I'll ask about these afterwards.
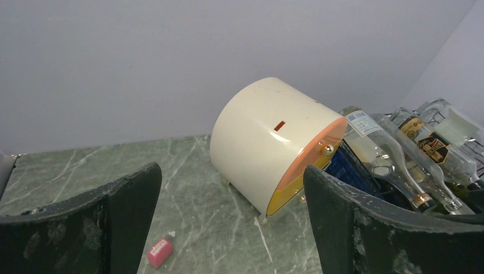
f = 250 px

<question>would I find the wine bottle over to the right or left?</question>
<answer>right</answer>
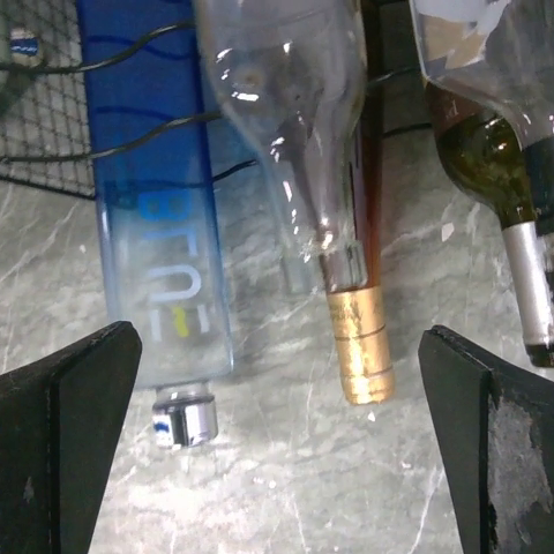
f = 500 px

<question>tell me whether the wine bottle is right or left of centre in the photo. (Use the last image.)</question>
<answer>right</answer>
